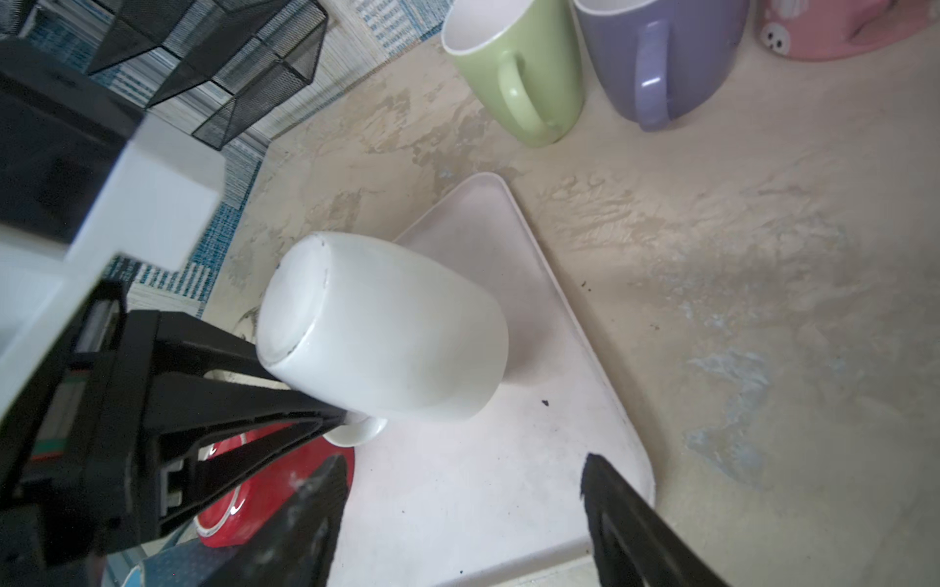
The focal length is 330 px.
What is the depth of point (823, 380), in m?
0.148
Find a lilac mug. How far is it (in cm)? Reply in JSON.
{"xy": [661, 45], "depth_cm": 16.5}
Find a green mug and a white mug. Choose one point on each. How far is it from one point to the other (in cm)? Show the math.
Green mug: at (510, 41), depth ≈ 19.8 cm
White mug: at (383, 335), depth ≈ 13.5 cm
Gap across the image ≈ 16.8 cm
Depth gap = 19.8 − 13.5 = 6.3 cm
Straight-line distance = √(gap across the image² + depth gap²) = √(16.8² + 6.3²) = 17.9 cm
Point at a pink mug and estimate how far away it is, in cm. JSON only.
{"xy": [808, 29], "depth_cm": 17.5}
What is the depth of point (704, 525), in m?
0.153
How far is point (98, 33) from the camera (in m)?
0.585
